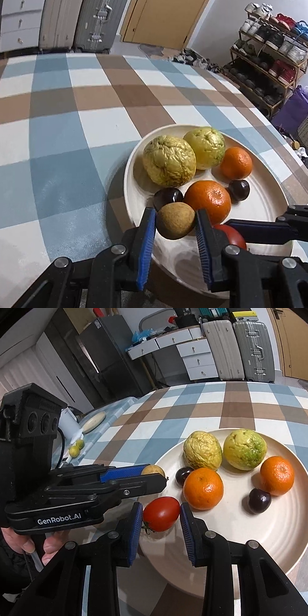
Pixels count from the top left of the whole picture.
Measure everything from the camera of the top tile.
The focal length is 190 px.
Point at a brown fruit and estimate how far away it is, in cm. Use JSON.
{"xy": [176, 220], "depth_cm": 11.2}
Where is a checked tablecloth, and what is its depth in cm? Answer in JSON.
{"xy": [26, 156], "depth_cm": 14.5}
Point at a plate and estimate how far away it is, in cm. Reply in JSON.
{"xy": [267, 205], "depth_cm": 22.3}
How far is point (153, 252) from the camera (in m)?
0.130
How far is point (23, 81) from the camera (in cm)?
20.5
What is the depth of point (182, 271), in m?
0.133
